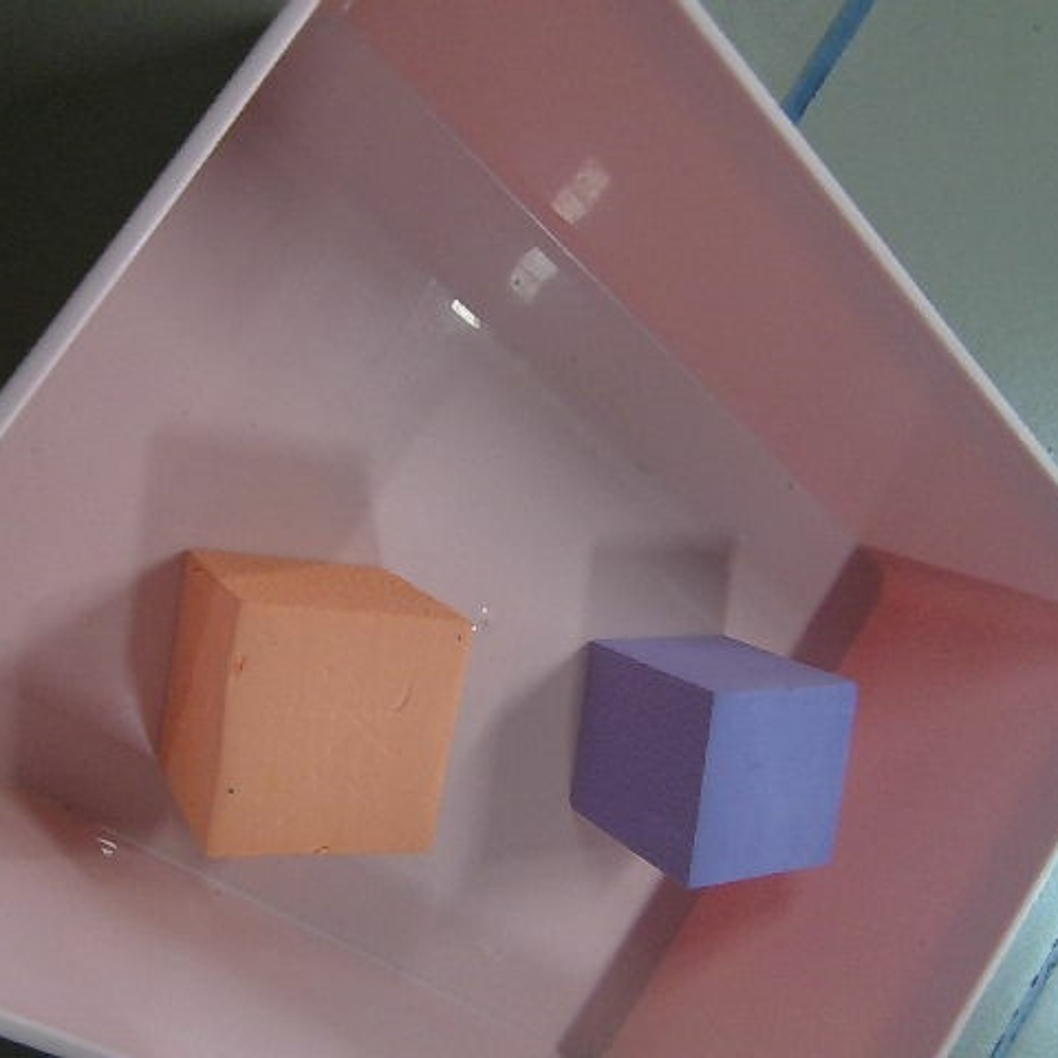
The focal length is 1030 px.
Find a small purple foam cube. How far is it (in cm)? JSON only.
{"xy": [715, 739], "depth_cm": 29.8}
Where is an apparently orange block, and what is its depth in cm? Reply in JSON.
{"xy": [318, 671], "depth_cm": 24.3}
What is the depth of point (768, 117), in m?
0.224
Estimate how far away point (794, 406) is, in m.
0.330
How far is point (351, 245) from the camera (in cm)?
29.2
